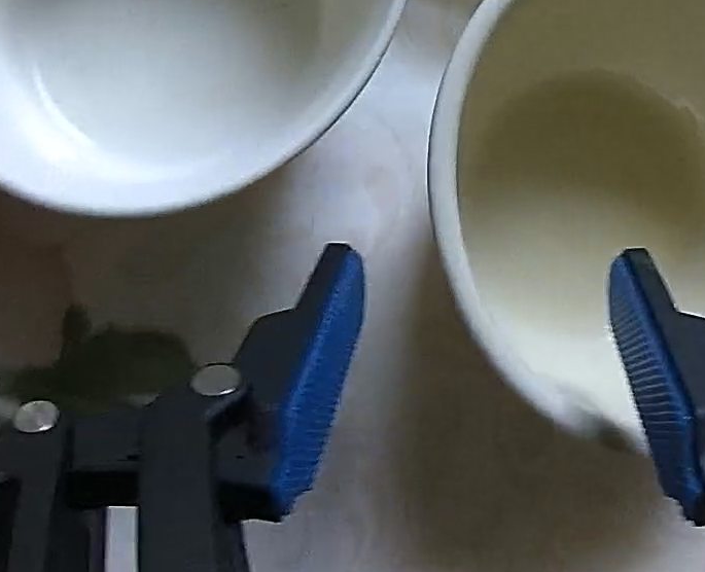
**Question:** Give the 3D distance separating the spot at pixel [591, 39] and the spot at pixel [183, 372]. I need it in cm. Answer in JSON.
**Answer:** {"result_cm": 14.2}

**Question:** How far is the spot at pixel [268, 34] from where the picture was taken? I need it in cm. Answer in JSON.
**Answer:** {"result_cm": 16.9}

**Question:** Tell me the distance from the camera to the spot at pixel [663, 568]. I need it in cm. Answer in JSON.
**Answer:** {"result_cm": 19.3}

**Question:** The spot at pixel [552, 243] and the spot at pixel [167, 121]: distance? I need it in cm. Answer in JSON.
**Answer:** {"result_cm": 11.0}

